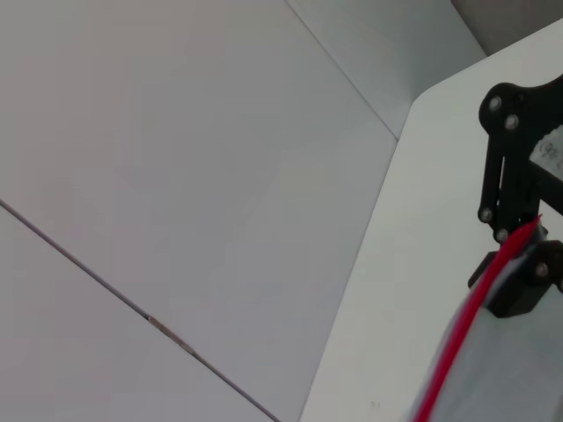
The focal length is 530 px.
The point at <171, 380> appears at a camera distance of 15.4 inches.
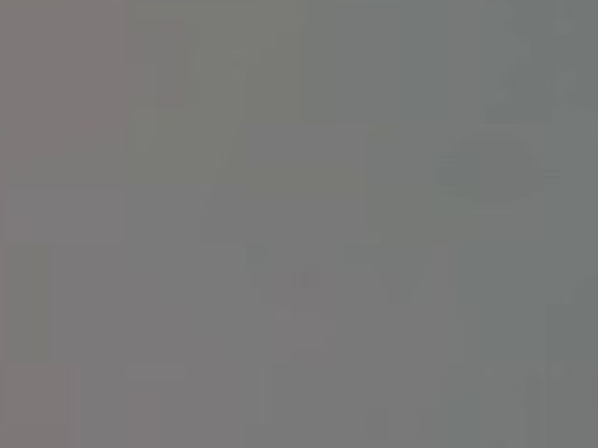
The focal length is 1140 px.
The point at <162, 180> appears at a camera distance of 11.2 inches.
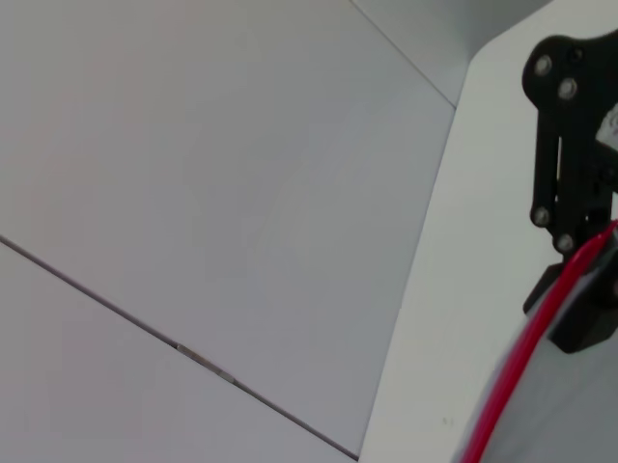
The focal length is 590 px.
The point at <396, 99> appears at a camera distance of 22.5 inches.
